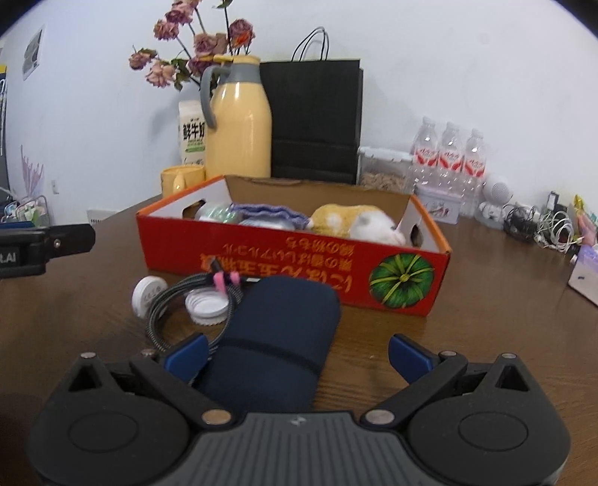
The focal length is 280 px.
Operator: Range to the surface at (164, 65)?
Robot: 18.0 inches.
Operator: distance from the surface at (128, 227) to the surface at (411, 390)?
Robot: About 19.9 inches apart.
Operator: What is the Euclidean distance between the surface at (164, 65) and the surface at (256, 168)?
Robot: Straight line: 14.2 inches.
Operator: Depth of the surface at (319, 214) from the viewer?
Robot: Depth: 14.1 inches.
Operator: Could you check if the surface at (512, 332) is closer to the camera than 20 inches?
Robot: Yes.
